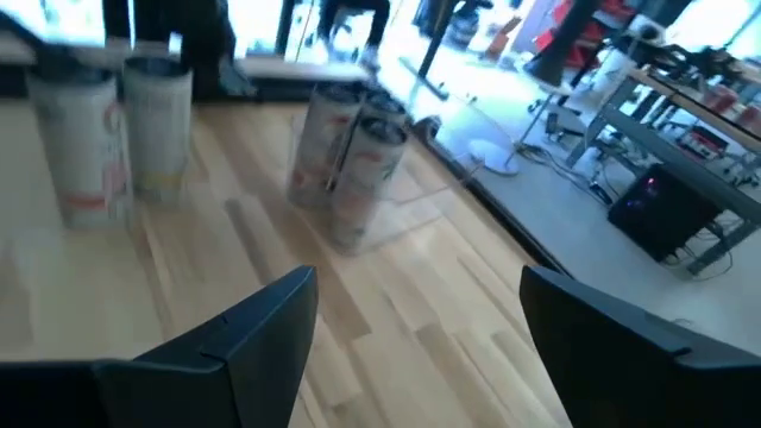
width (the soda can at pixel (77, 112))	2.6 in
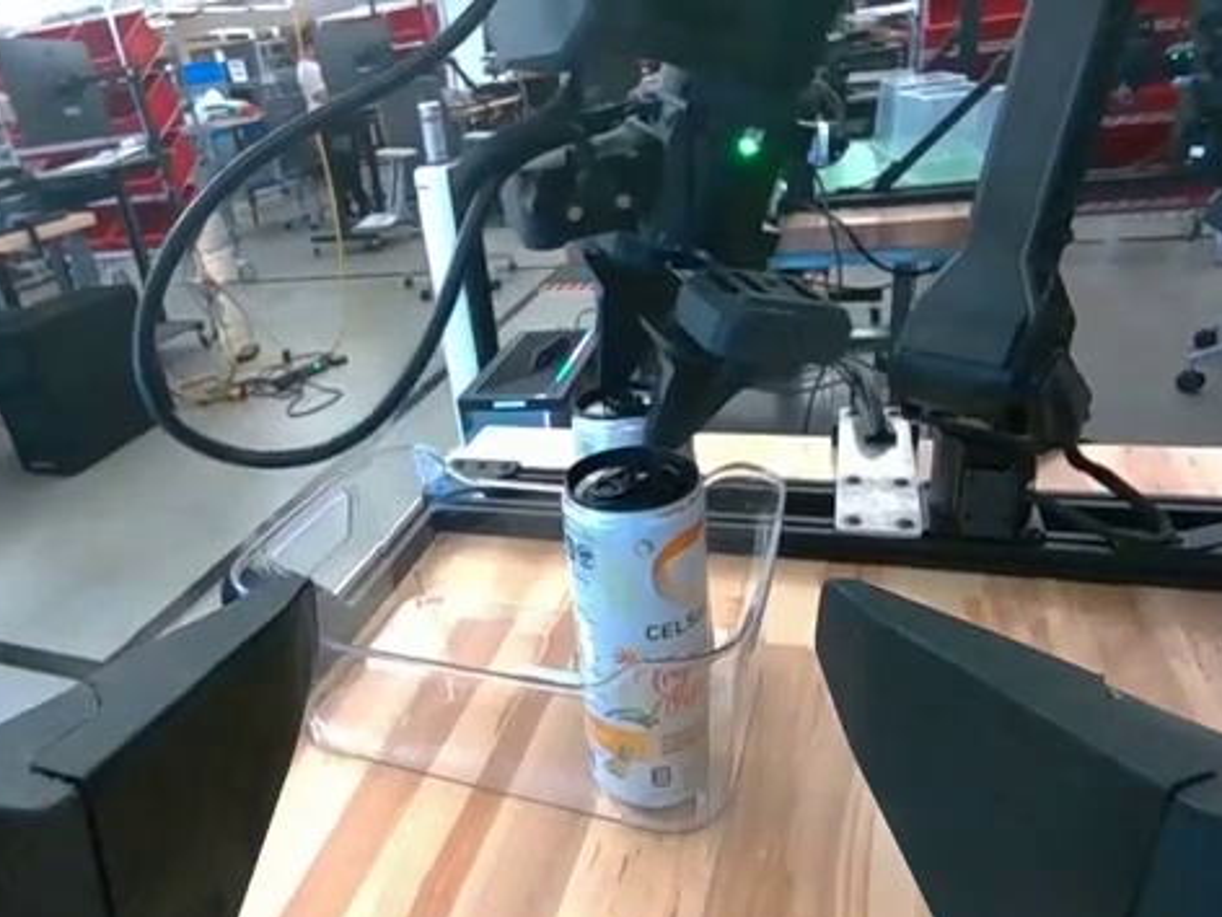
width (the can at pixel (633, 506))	2.2 in
